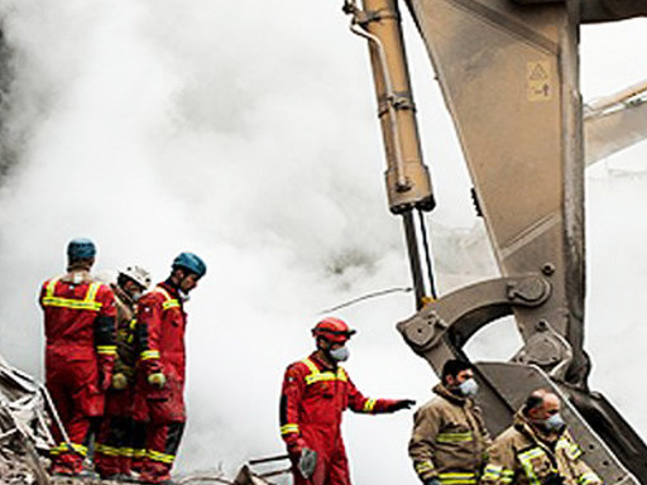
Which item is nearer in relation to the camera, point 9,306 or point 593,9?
point 593,9

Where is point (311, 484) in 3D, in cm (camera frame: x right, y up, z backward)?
(-6, -126, -739)

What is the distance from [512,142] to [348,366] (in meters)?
4.64

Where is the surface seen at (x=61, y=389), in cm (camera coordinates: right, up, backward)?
(-146, -83, -810)

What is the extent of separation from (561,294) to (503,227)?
1.52 ft

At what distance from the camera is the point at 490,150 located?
749cm

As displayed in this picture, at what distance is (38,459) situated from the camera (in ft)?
23.1

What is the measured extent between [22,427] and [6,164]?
8.01m

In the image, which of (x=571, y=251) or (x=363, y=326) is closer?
(x=571, y=251)

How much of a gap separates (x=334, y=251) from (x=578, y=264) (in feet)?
23.9

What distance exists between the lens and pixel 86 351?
26.3 ft

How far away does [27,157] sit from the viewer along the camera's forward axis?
1481 cm

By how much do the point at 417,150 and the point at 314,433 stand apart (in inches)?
62.8

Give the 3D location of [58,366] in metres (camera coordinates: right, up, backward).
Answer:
(-1.46, -0.69, -8.01)

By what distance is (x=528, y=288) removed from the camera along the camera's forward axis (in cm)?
734

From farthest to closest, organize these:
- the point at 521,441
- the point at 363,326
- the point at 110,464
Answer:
the point at 363,326 > the point at 110,464 > the point at 521,441

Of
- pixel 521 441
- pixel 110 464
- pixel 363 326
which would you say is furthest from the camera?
pixel 363 326

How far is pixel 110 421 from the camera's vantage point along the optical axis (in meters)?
8.28

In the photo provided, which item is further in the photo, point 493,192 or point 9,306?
point 9,306

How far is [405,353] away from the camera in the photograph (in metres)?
12.0

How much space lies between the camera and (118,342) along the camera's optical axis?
27.0ft

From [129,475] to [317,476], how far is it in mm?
1310

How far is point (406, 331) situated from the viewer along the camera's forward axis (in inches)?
293
